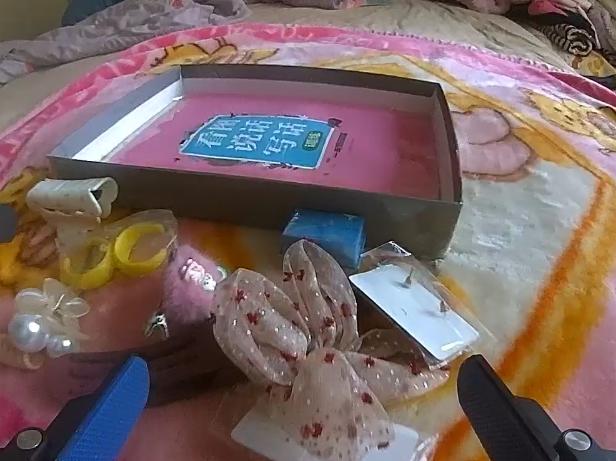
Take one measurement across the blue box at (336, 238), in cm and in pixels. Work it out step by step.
Real size: about 4.3 cm
Edges: (289, 221), (364, 248)
Size in the image = sqrt((364 - 289)^2 + (248 - 221)^2) = 80 px
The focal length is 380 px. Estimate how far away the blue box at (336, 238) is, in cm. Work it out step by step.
Depth = focal length * real size / size in the image = 380 * 4.3 / 80 = 20.4 cm
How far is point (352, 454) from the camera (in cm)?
11.5
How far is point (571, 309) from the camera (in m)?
0.184
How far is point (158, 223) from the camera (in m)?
0.224
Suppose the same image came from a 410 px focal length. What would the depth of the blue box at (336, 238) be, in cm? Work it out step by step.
Depth = focal length * real size / size in the image = 410 * 4.3 / 80 = 22.0 cm
